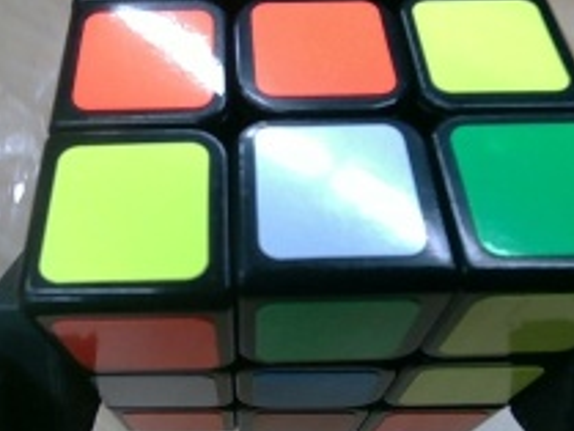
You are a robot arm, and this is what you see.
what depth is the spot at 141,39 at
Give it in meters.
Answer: The spot at 141,39 lies at roughly 0.067 meters from the camera.
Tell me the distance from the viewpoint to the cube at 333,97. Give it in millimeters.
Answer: The cube at 333,97 sits 65 millimeters from the camera.
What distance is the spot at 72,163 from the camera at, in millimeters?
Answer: From where the picture was taken, the spot at 72,163 is about 59 millimeters away.
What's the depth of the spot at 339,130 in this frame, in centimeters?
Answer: The estimated depth of the spot at 339,130 from the camera is 6.2 centimeters.
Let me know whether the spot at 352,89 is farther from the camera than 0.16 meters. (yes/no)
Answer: no
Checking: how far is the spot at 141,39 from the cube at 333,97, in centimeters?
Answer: The real-world distance between the spot at 141,39 and the cube at 333,97 is approximately 2.3 centimeters.
